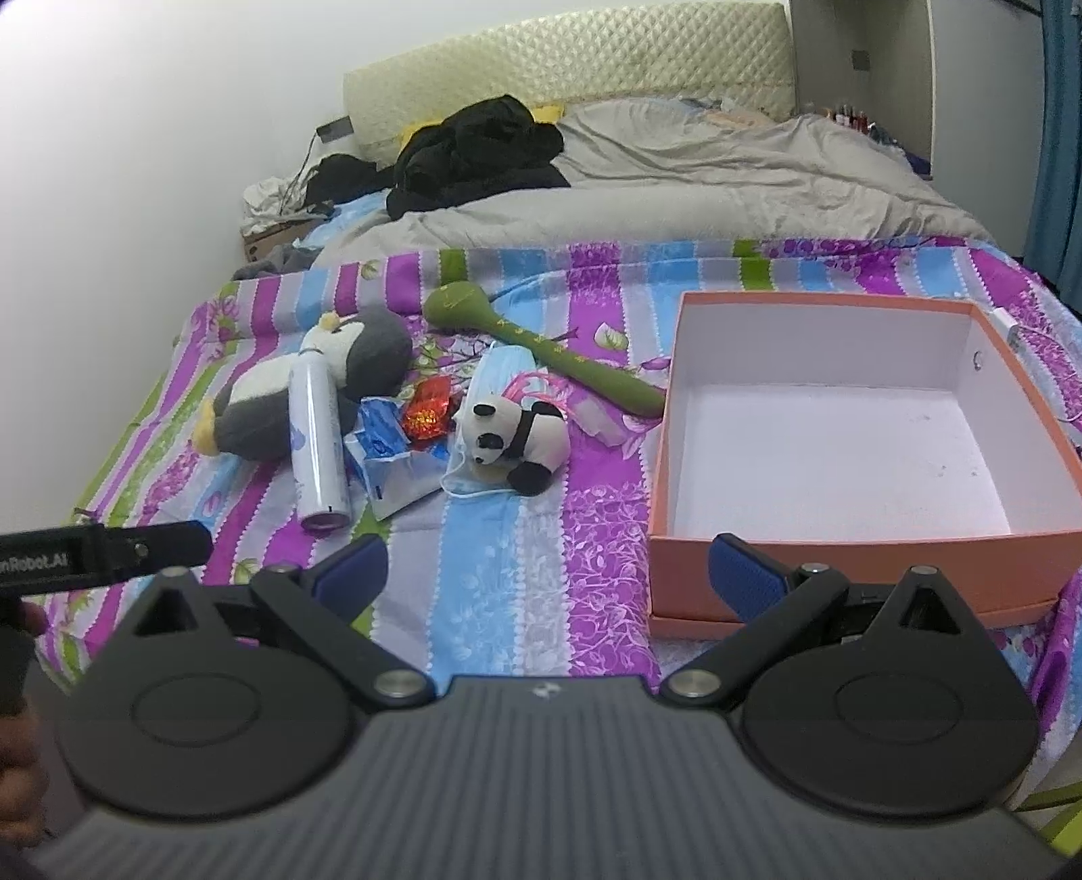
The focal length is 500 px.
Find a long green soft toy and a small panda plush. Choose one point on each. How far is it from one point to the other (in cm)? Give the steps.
Long green soft toy: pixel (460, 304), depth ≈ 72.5 cm
Small panda plush: pixel (505, 435), depth ≈ 45.6 cm
Gap in the image plane ≈ 20.9 cm
Depth gap = 72.5 − 45.6 = 26.9 cm
Distance = √(gap in the image plane² + depth gap²) = √(20.9² + 26.9²) = 34.1 cm
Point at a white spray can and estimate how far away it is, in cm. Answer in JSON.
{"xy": [313, 395], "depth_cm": 52.6}
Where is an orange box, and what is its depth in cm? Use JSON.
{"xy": [865, 435], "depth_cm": 43.2}
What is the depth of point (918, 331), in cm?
41.5
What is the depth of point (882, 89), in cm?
137.3
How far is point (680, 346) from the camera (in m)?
0.441
